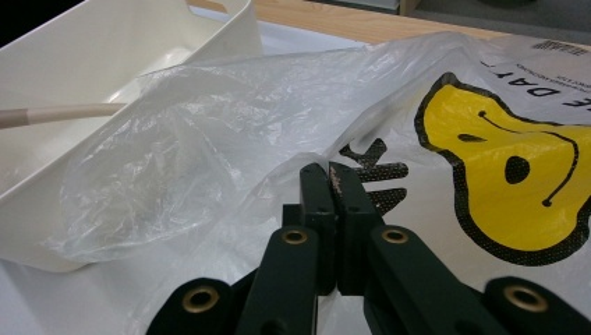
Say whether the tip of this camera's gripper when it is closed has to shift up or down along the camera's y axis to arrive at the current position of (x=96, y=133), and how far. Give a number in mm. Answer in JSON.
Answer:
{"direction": "up", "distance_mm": 27}

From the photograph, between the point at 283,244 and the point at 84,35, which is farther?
the point at 84,35

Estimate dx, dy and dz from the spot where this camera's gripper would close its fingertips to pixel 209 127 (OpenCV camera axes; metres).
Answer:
(-0.067, -0.034, 0.096)

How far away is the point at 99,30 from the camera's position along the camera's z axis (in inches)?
13.11

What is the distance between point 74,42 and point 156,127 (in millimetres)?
211

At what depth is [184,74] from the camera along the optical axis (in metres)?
0.204

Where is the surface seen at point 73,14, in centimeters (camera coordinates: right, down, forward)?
(-23.0, -15.8, 31.2)

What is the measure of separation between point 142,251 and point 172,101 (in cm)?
11.8

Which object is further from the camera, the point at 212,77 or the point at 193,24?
the point at 193,24

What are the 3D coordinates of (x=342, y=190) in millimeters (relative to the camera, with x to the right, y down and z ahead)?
(14, 7, 87)

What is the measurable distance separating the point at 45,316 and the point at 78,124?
213mm

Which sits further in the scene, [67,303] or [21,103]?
[21,103]

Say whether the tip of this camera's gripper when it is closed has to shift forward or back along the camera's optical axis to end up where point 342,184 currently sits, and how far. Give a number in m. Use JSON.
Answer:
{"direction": "back", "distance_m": 0.021}

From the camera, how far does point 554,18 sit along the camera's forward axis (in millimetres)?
1195

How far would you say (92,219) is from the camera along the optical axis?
0.631 feet

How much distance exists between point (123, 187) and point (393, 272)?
0.633ft

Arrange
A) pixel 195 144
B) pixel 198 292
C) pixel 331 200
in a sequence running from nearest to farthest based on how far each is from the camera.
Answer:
pixel 198 292
pixel 331 200
pixel 195 144

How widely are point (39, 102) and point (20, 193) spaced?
208 mm

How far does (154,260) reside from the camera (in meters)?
0.227

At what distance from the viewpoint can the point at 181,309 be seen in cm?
5.3

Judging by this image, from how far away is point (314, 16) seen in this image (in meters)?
0.426

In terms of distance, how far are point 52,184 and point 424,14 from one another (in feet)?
5.188

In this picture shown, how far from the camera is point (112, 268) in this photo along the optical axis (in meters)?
0.229

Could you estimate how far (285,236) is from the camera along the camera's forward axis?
7.1 centimetres

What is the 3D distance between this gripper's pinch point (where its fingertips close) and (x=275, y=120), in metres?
0.108

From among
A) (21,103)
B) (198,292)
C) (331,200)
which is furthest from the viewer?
(21,103)

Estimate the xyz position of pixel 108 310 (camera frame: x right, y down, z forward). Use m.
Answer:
(-0.131, 0.100, 0.210)
